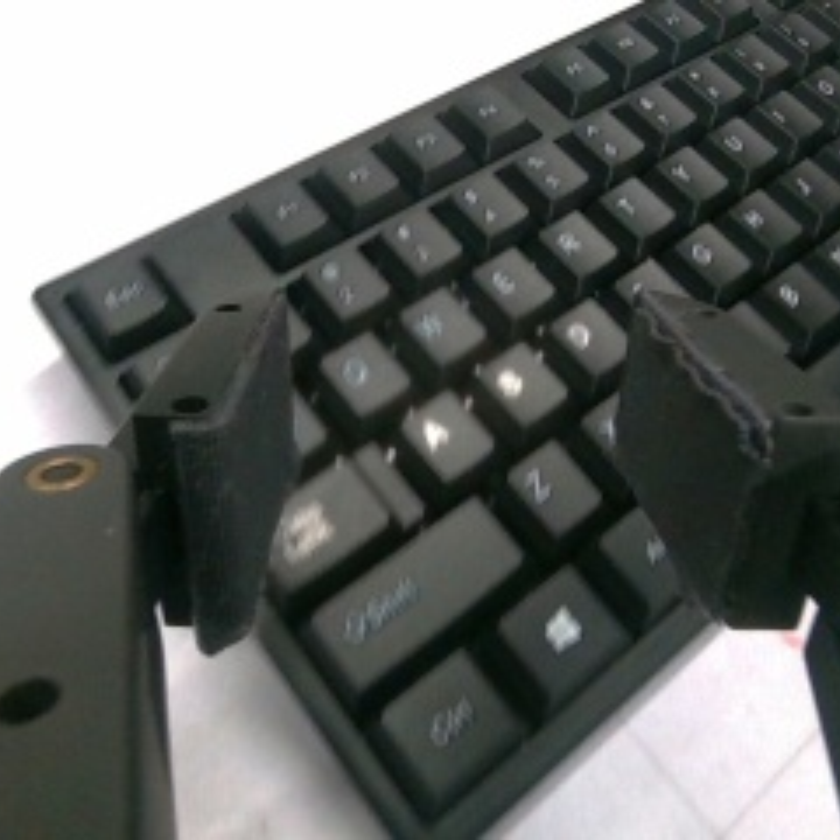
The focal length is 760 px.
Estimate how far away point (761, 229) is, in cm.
17.0
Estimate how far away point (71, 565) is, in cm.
6.4
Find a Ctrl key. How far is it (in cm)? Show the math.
Position in the image: (449, 726)
Endpoints: (395, 773), (496, 692)
Span in the image = √((496 - 395)² + (773 - 692)²) = 129 px
Physical span ≈ 2.0 cm
Depth = focal length · physical span / span in the image = 760 · 2.0 / 129 = 11.8 cm
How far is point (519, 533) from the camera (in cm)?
13.7
